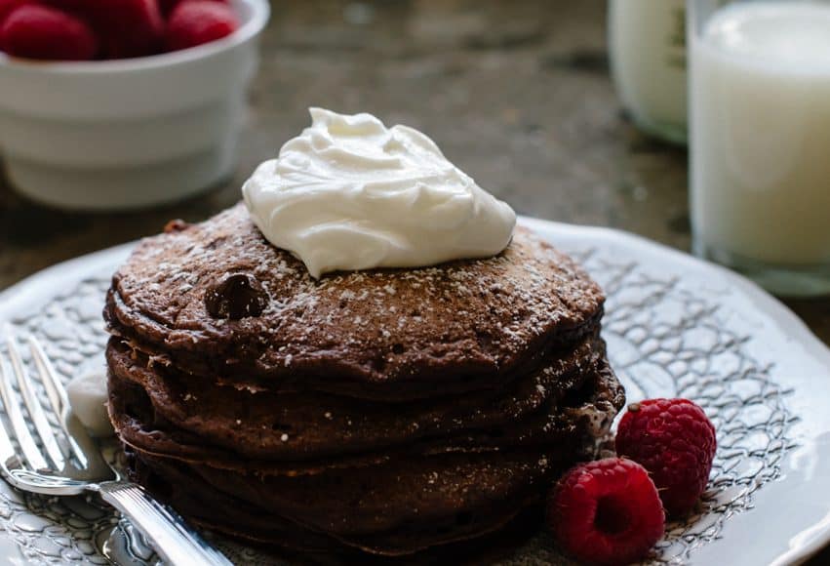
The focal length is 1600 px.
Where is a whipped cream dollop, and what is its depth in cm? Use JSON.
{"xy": [373, 200], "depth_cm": 33.2}
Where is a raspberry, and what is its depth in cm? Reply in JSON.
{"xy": [670, 448], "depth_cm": 33.4}
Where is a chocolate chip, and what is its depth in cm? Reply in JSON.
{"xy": [236, 298], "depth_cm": 32.1}
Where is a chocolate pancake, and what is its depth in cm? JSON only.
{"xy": [354, 388], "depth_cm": 31.0}
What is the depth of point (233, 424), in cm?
31.2
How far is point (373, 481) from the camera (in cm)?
31.4
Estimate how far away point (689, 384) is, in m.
0.380
